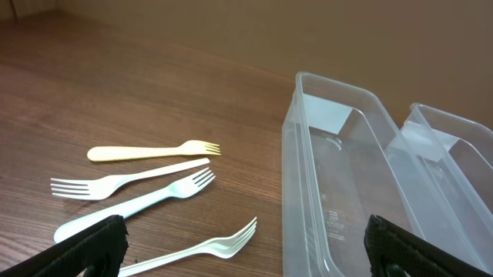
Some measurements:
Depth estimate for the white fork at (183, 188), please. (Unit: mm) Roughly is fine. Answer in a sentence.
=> The white fork at (183, 188) sits about 286 mm away.
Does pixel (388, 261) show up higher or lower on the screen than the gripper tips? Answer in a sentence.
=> In the image, pixel (388, 261) appears lower than the gripper tips.
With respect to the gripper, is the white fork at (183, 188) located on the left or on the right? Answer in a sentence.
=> That's left.
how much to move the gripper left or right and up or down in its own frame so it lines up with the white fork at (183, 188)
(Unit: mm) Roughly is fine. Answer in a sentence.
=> To center the white fork at (183, 188) on the tool axis, the gripper moves 72 mm left and 104 mm down.
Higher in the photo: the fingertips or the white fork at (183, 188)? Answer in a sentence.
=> In the photo, the white fork at (183, 188) appears higher than the fingertips.
